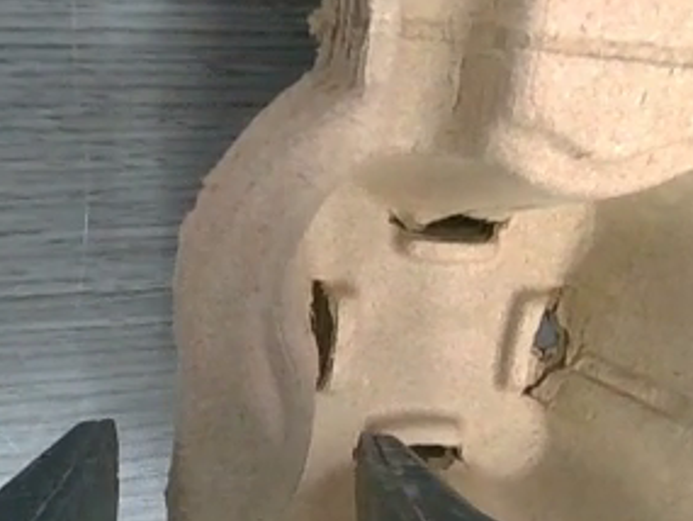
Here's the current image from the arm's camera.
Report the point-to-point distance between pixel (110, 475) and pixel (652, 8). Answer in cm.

About 9.8 centimeters.

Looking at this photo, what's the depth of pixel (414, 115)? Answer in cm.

About 12.2 centimeters.

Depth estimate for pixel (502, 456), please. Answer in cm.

About 18.4 centimeters.

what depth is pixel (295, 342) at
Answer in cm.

About 12.2 centimeters.

